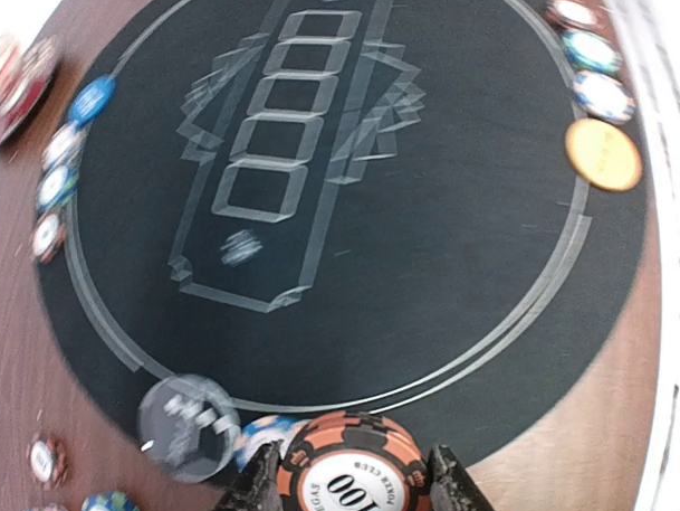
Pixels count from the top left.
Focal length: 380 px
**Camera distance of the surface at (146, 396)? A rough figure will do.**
It's 19 centimetres away.

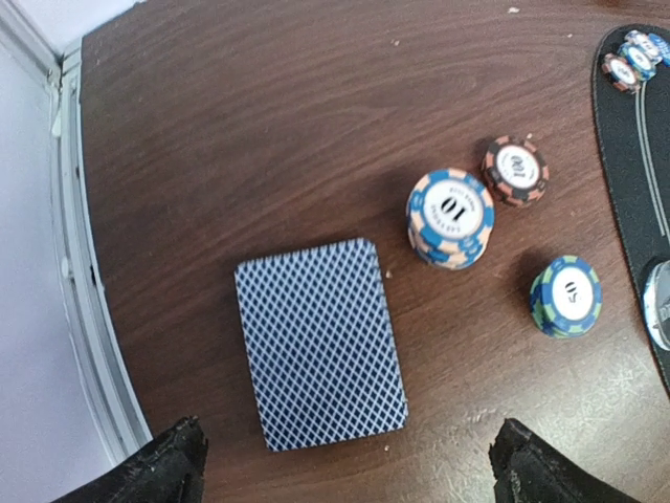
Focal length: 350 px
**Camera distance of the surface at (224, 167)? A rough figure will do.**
It's 19 centimetres away.

